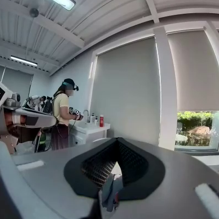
The spot at pixel (x=75, y=134): less than 2 feet from camera? Reply YES or NO.
NO
What's the range from the camera to the spot at pixel (x=121, y=100)?
5.0 feet
The spot at pixel (x=154, y=38) or the spot at pixel (x=121, y=39), which one's closer?
The spot at pixel (x=154, y=38)
depth of the spot at pixel (x=118, y=113)
5.0 feet
Quick check: how far is the spot at pixel (x=118, y=113) from the spot at pixel (x=143, y=55)?
3.9 feet
